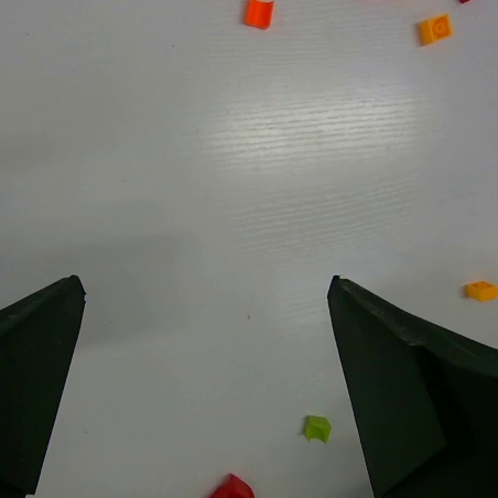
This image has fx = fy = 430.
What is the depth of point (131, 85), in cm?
27.9
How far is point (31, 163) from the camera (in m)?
0.276
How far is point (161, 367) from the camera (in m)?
0.316
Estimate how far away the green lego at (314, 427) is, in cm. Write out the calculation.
True size ≈ 2.0 cm
Edges: (304, 426), (330, 430)
Apparent size = √((330 - 304)² + (430 - 426)²) = 26 px
Distance = focal length · true size / apparent size = 430 · 2.0 / 26 = 33.1 cm
